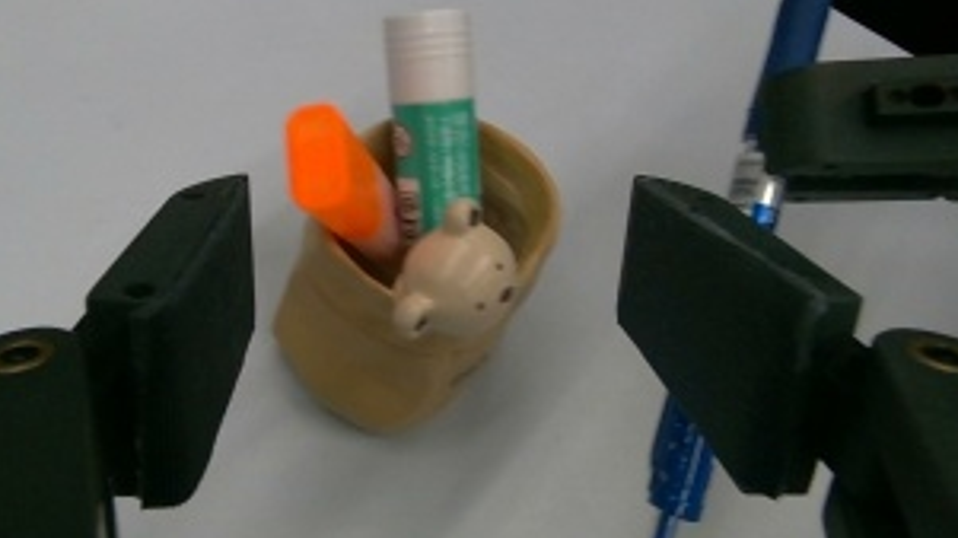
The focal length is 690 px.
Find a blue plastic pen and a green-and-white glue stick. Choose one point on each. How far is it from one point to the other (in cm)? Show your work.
Blue plastic pen: at (682, 456), depth ≈ 15.3 cm
Green-and-white glue stick: at (434, 132), depth ≈ 19.6 cm
Difference across the image ≈ 9.4 cm
Depth difference = 19.6 − 15.3 = 4.3 cm
Total distance = √(difference across the image² + depth difference²) = √(9.4² + 4.3²) = 10.3 cm
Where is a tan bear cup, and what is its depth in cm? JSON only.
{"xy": [383, 377], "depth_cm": 20.6}
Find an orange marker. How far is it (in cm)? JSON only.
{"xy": [342, 183], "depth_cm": 15.1}
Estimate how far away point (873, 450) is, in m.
0.068
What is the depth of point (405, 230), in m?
0.209
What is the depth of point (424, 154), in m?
0.198
